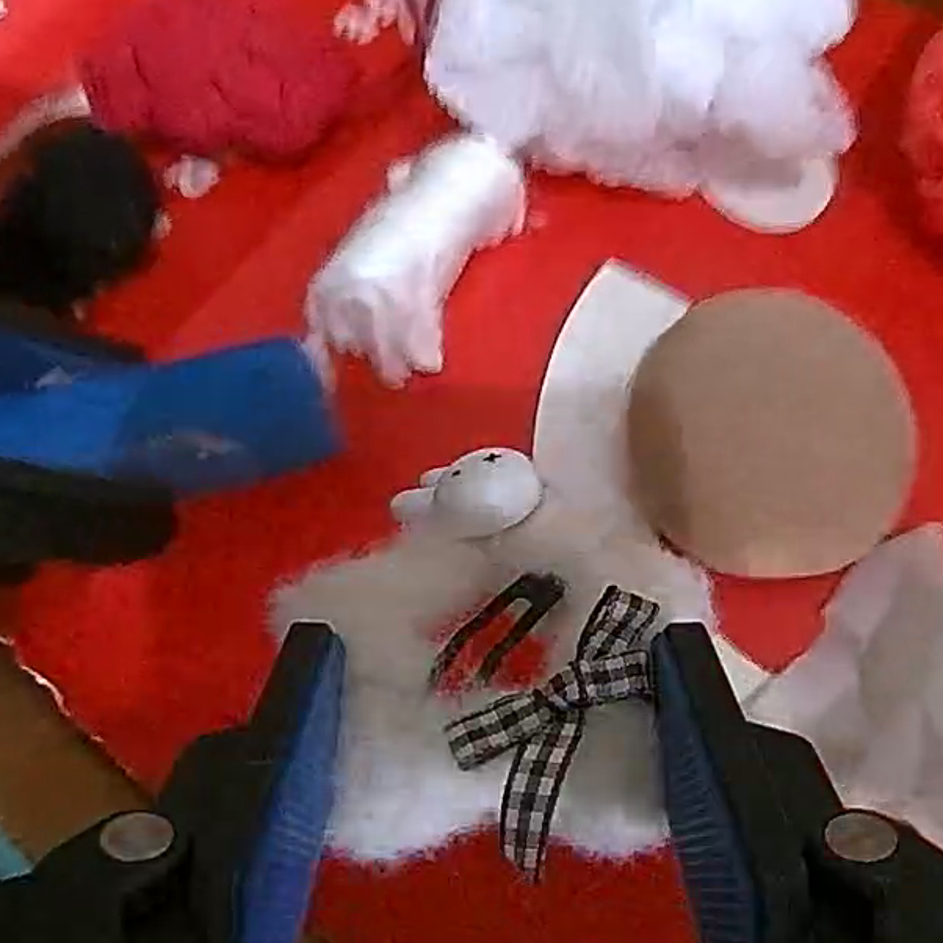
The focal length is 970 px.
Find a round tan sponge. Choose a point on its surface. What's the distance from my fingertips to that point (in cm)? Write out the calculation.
Where the fingertips would meet: at (497, 673), depth ≈ 12.9 cm
Round tan sponge: at (773, 428), depth ≈ 16.7 cm
Forward = object depth − fingertip depth = 16.7 − 12.9 = 3.8 cm
Right of the fingertips ≈ 4.9 cm
Down from the fingertips ≈ -3.3 cm
Distance = √(forward² + right² + down²) = √(3.8² + 4.9² + (-3.3)²) = 7.0 cm
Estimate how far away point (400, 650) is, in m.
0.128
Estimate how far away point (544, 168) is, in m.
0.195
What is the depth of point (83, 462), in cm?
14.6
